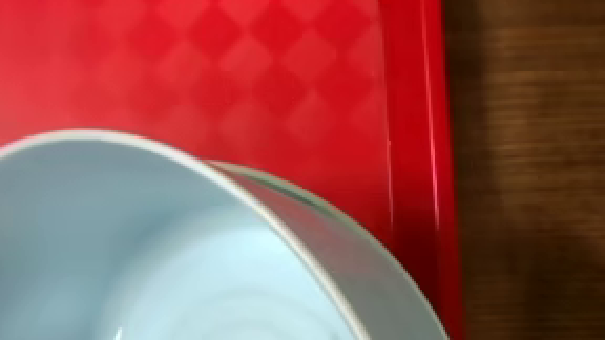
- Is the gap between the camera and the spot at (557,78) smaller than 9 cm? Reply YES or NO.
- NO
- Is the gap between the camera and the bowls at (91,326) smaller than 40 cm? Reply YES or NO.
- YES
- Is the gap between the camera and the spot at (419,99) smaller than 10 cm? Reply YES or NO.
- NO
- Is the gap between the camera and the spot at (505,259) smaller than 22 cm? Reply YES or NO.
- YES
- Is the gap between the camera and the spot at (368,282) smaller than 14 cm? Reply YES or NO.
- YES
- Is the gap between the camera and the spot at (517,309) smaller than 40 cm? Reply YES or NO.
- YES
